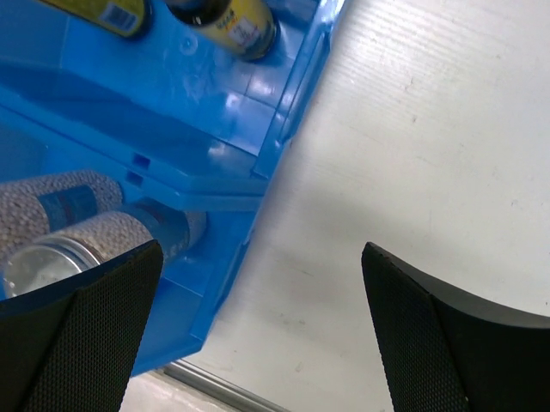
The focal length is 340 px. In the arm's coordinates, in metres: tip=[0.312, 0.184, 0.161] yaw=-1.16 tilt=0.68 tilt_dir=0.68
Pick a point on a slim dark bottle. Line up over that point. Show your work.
Slim dark bottle: at (241, 26)
Where the gripper would land: (303, 192)
Offset right in the image ≈ -0.030 m
Offset up in the image ≈ 0.111 m
Image right, in the arm's axes = (cos(yaw), sin(yaw)) = (cos(-1.16), sin(-1.16)) = (0.399, -0.917)
Image up, in the arm's axes = (-sin(yaw), cos(yaw)) = (0.917, 0.399)
Move = offset right * image right + offset up * image up = -0.030 * (0.399, -0.917) + 0.111 * (0.917, 0.399) = (0.090, 0.072) m
New position = tip + move = (0.312, 0.184) + (0.090, 0.072) = (0.402, 0.256) m
Distance to move = sqrt(0.090^2 + 0.072^2) = 0.115 m
Lined up before moving (within 0.02 m)? 0.115 >= 0.02, so no
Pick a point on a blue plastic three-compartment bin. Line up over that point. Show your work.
Blue plastic three-compartment bin: at (192, 124)
Where the gripper would land: (303, 192)
Offset right in the image ≈ -0.098 m
Offset up in the image ≈ 0.056 m
Image right, in the arm's axes = (cos(yaw), sin(yaw)) = (cos(-1.16), sin(-1.16)) = (0.399, -0.917)
Image up, in the arm's axes = (-sin(yaw), cos(yaw)) = (0.917, 0.399)
Move = offset right * image right + offset up * image up = -0.098 * (0.399, -0.917) + 0.056 * (0.917, 0.399) = (0.012, 0.112) m
New position = tip + move = (0.312, 0.184) + (0.012, 0.112) = (0.324, 0.296) m
Distance to move = sqrt(0.012^2 + 0.112^2) = 0.113 m
Lined up before moving (within 0.02 m)? 0.113 >= 0.02, so no
